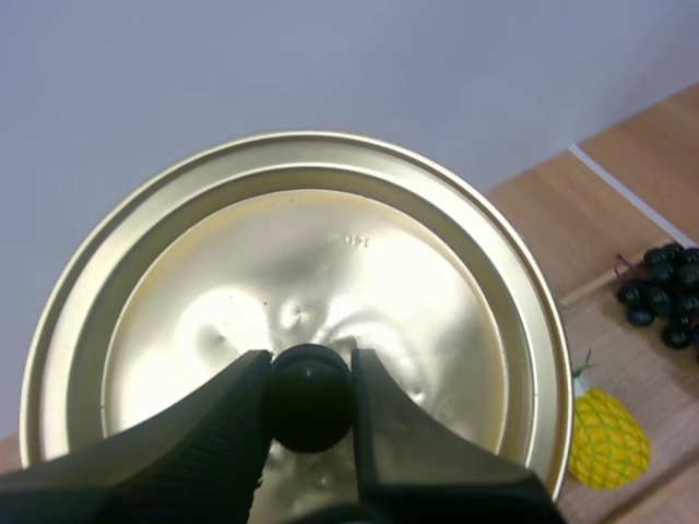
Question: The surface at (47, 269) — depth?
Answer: 0.264 m

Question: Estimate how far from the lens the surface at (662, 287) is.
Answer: 0.363 m

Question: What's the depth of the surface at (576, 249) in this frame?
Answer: 0.441 m

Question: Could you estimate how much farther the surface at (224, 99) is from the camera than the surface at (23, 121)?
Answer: 0.044 m

